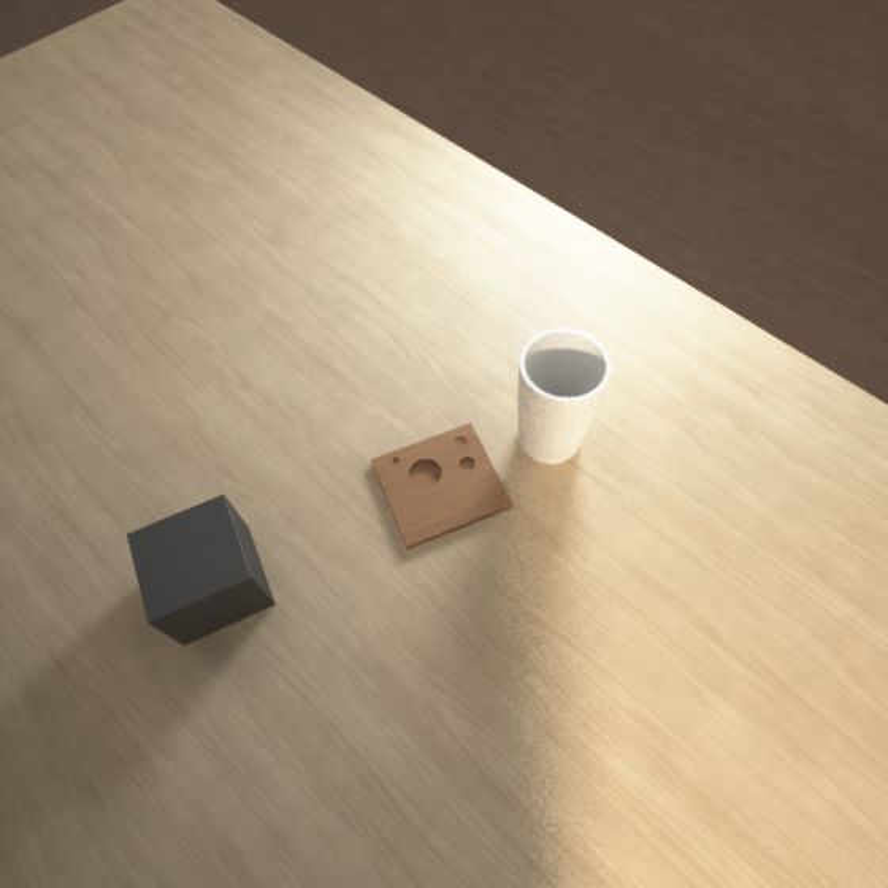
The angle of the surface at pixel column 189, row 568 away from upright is 90 degrees.
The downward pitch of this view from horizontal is 60 degrees.
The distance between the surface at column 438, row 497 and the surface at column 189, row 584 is 28 cm.
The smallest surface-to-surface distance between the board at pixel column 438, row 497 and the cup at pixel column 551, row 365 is 4 cm.
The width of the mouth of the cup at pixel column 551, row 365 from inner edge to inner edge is 8 cm.
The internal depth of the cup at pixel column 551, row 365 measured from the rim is 15 cm.
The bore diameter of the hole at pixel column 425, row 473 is 4 cm.
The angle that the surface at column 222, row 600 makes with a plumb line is 1 degree.
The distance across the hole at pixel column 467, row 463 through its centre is 2 cm.
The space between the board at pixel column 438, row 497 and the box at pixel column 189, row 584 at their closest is 15 cm.
